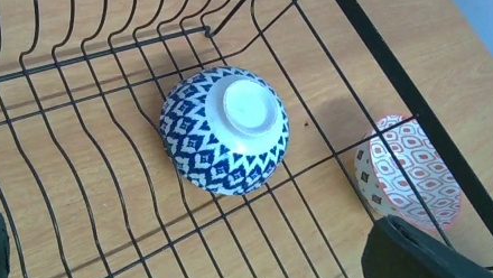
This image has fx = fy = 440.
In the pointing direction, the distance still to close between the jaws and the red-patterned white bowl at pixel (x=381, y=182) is 26.4 centimetres.
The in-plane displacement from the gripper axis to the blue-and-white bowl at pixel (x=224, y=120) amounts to 2.9 centimetres right and 10.3 centimetres down.
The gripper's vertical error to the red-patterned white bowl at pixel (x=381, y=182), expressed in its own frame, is 19.3 centimetres down.
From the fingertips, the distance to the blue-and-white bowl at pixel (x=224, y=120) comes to 24.9 centimetres.
